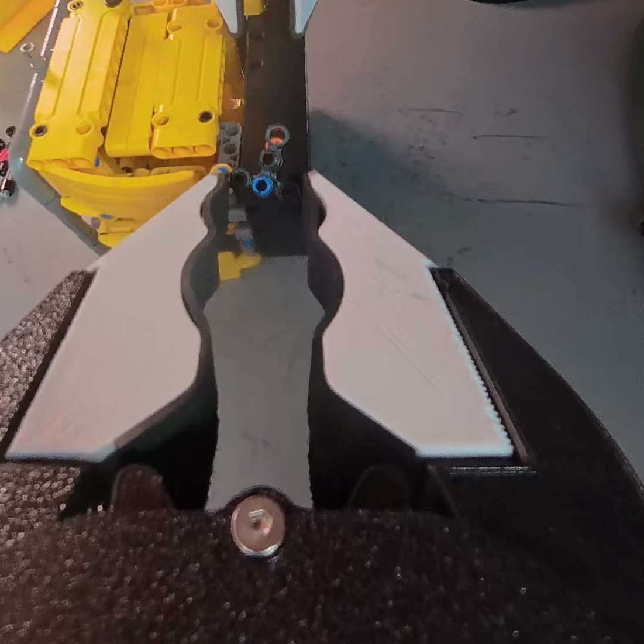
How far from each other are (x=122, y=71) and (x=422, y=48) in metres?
0.174

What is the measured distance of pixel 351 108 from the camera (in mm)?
245

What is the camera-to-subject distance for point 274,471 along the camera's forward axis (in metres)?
0.199

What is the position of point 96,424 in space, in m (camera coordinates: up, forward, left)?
(-0.014, 0.068, 0.032)

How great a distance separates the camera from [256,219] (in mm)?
154

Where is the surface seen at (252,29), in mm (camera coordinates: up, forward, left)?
(116, 165, 27)

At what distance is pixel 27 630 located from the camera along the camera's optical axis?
4.8cm

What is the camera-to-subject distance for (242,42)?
17.0cm

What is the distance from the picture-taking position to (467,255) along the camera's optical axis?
0.214 m

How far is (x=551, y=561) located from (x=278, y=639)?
0.032 m

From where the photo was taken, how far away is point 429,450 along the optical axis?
0.071 metres

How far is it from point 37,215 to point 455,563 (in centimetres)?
27.7

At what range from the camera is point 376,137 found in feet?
0.780

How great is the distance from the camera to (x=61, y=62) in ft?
0.497

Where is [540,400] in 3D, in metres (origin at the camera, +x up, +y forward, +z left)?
(-0.010, 0.078, -0.032)
